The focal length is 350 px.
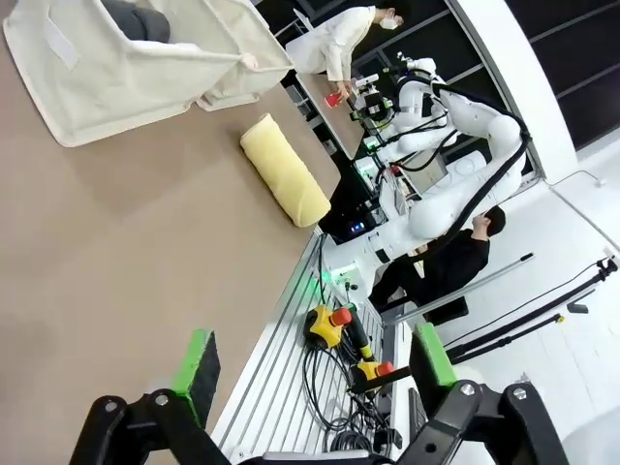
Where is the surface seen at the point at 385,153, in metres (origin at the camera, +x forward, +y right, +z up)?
(2.113, 0.473, 0.529)

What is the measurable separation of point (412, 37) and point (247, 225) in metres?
3.821

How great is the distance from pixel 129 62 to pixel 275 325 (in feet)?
1.917

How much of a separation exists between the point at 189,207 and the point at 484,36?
390.9cm

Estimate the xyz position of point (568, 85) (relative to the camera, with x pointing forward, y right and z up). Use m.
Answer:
(3.000, 3.011, 1.775)

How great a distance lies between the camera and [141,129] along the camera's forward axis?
41.1 cm

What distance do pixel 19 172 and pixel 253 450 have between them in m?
0.512

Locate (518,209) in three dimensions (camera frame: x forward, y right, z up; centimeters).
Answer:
(332.6, 226.6, 30.9)

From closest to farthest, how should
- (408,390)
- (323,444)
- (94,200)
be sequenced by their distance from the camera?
(94,200) < (323,444) < (408,390)

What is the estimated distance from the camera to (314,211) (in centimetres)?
64.2

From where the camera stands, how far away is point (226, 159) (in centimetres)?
56.3

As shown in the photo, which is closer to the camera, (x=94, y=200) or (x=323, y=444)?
(x=94, y=200)

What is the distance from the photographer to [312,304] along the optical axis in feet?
2.933

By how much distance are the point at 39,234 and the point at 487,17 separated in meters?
4.167

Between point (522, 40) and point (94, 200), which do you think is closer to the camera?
point (94, 200)

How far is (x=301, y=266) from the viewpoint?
3.063 ft

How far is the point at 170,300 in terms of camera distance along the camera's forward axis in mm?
341

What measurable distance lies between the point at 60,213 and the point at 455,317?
2882 millimetres

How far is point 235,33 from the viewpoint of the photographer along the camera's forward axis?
0.735 meters

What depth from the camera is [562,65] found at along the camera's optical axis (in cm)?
293.4

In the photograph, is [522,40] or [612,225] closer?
[612,225]

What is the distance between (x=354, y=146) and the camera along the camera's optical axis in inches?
83.97

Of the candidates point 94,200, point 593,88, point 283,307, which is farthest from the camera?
point 593,88
